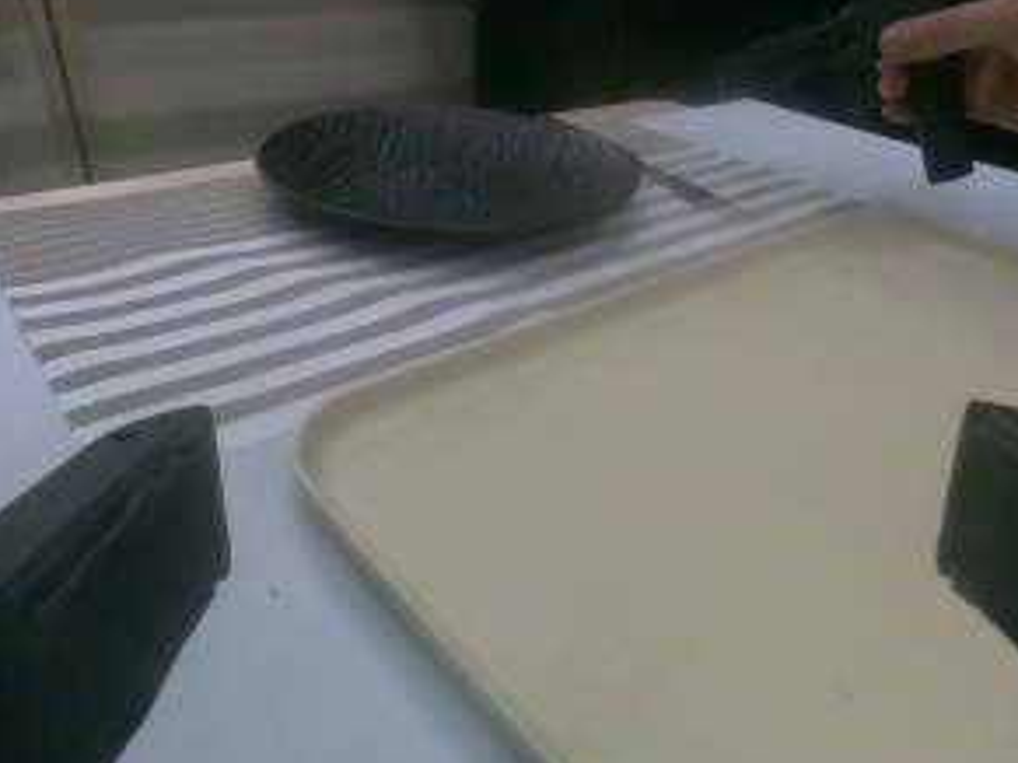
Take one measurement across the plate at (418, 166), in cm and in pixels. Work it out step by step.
Real size ≈ 20.3 cm
Edge pixels: (260, 169), (638, 169)
Size in the image = 638 - 260 = 378 px
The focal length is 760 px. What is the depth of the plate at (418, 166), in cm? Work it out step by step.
Depth = focal length × real size / size in the image = 760 × 20.3 / 378 = 40.8 cm
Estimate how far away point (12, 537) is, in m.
0.06
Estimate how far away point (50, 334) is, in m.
0.28
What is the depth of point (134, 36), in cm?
133.7
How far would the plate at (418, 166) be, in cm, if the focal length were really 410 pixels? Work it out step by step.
Depth = focal length × real size / size in the image = 410 × 20.3 / 378 = 22.0 cm
